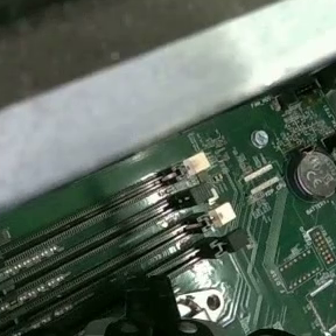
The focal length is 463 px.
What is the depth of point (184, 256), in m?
0.175
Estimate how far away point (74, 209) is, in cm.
17.1
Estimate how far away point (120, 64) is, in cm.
2.8
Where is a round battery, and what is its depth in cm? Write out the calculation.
Location: (315, 170)
Edges: (317, 151), (317, 198)
Size in pixels = 198 - 151 = 47 px
Actual size ≈ 2.0 cm
Depth = focal length · actual size / size in pixels = 463 · 2.0 / 47 = 19.7 cm
